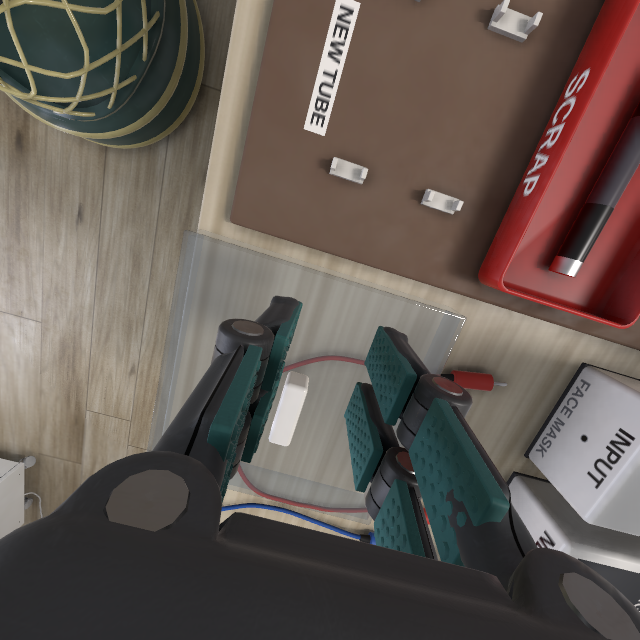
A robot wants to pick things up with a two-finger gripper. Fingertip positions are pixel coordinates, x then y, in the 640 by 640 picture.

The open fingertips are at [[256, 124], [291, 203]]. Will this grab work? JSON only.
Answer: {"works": false, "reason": "misses"}

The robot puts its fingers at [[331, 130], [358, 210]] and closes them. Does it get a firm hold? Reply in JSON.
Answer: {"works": true}

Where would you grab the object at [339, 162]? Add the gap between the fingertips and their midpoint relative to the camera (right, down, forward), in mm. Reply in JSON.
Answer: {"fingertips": [[312, 161], [383, 180]], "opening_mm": 48, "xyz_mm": [18, -97, 197]}

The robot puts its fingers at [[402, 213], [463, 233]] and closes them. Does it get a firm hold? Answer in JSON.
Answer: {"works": false, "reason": "misses"}

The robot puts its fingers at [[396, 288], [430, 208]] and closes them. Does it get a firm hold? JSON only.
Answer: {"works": false, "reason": "finger_hits_object"}

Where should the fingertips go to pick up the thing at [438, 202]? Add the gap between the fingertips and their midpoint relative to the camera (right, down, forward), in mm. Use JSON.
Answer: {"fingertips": [[402, 196], [475, 215]], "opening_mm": 53, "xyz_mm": [80, -77, 203]}

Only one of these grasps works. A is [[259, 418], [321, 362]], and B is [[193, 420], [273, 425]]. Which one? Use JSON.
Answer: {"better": "A", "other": "finger_hits_object"}

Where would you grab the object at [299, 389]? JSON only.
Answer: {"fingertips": [[267, 387], [314, 400]]}

